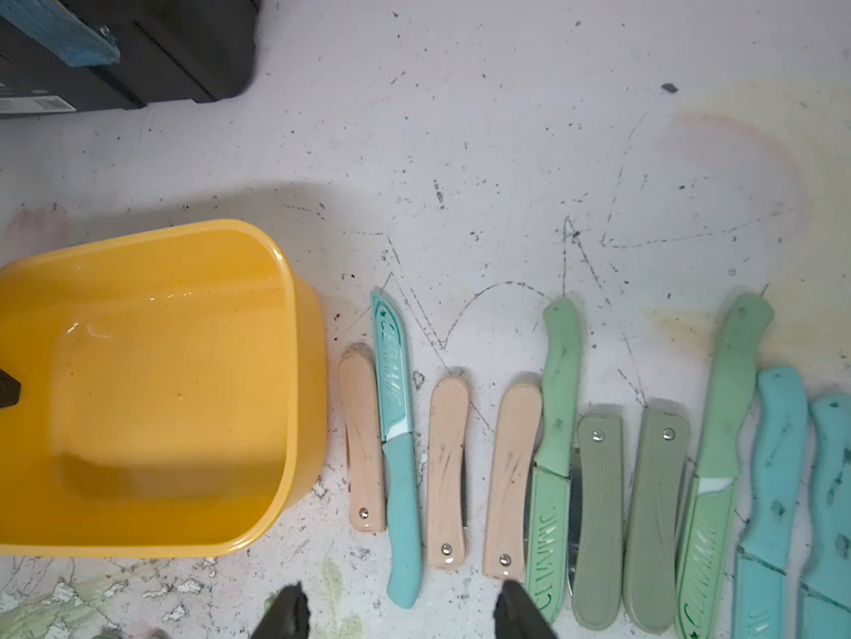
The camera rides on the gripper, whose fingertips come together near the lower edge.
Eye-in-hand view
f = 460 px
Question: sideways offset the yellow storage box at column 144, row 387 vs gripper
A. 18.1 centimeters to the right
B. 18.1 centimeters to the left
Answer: B. 18.1 centimeters to the left

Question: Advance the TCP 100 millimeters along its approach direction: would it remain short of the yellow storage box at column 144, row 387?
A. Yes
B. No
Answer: A. Yes

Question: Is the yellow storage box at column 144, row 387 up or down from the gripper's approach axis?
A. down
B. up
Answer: A. down

